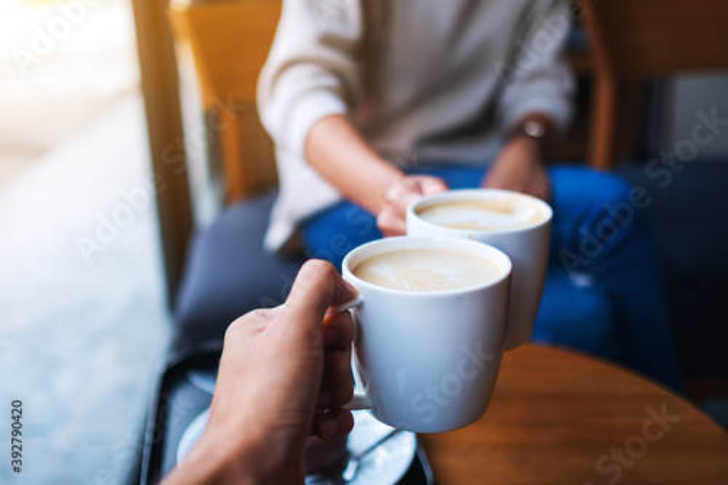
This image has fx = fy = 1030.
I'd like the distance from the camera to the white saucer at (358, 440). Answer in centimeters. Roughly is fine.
64 cm from the camera.
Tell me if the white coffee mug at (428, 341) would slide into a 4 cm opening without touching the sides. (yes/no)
No.
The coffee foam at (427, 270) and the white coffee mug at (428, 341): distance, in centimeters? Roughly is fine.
Looks like 6 cm.
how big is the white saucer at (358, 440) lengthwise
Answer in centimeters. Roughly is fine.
Maybe 14 cm.
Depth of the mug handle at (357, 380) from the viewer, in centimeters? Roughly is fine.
It's roughly 57 cm from the lens.
